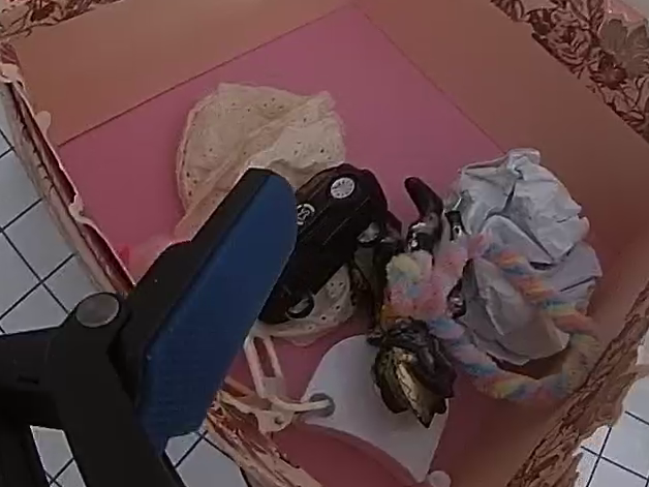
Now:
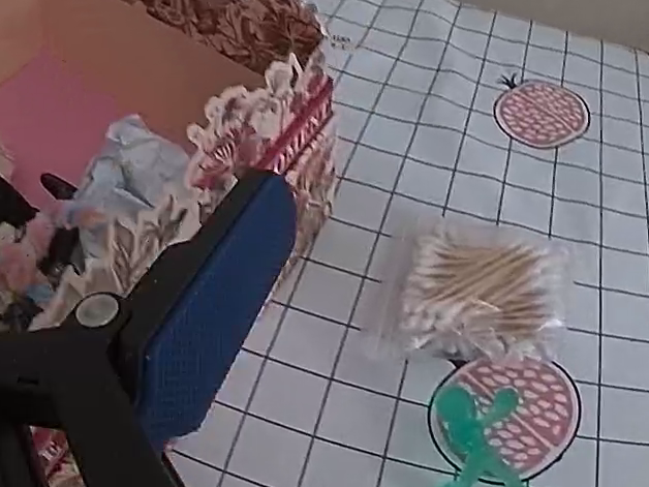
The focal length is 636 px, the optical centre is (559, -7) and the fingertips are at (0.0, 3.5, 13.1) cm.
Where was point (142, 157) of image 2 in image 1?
[540, 196]
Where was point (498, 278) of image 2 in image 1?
out of view
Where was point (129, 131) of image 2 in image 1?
[531, 168]
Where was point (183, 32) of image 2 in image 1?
[570, 70]
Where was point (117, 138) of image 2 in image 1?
[518, 171]
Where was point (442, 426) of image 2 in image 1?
out of view
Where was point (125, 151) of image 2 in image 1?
[523, 185]
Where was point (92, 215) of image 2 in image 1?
[500, 251]
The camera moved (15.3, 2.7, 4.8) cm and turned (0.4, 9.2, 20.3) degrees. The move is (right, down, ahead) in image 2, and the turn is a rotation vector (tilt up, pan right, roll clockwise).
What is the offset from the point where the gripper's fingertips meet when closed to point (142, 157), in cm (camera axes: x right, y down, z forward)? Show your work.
Same point in image 1: (540, 196)
Lens distortion: too large to triangulate
Depth ≈ 21.3 cm
Right of the camera ≈ -17.1 cm
Down from the camera ≈ 6.7 cm
Offset = (right, down, depth) − fingertips = (-17.1, 6.7, 21.3) − (0.0, 3.5, 13.1) = (-17.1, 3.2, 8.2) cm
Is that point where the fingertips would close? no
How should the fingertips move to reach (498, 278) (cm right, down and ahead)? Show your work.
Same point in image 1: out of view, so can't triangulate
Depth ≈ 26.3 cm
Right of the camera ≈ -2.7 cm
Down from the camera ≈ 12.7 cm
Offset = (right, down, depth) − fingertips = (-2.7, 12.7, 26.3) − (0.0, 3.5, 13.1) = (-2.7, 9.2, 13.2) cm
Is that point where the fingertips would close? no
